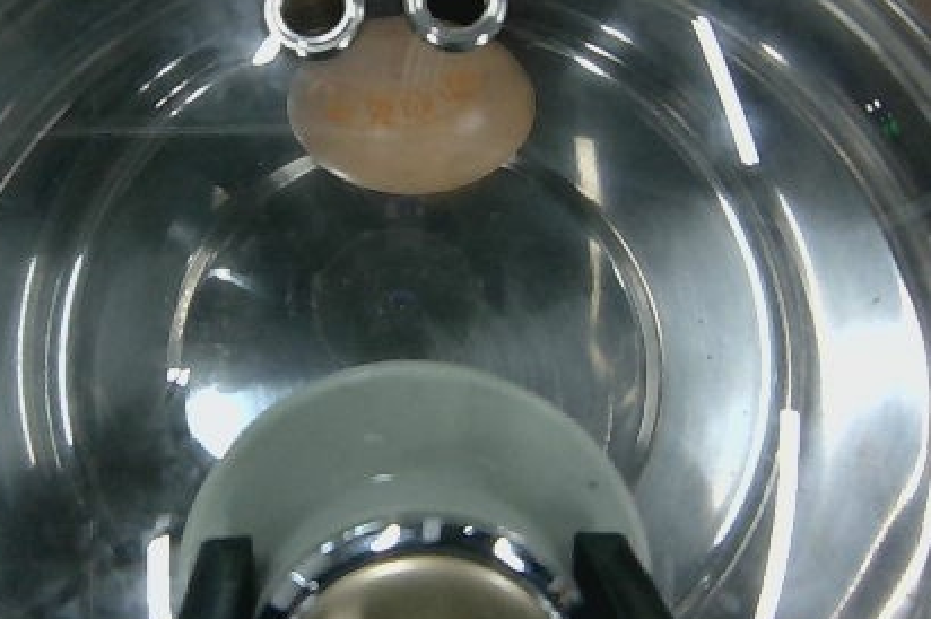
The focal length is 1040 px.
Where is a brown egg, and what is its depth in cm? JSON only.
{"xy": [410, 118], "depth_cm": 24.6}
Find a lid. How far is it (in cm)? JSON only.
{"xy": [726, 215], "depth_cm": 25.6}
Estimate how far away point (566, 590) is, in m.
0.130
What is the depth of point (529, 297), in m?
0.283
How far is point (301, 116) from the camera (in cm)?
25.2
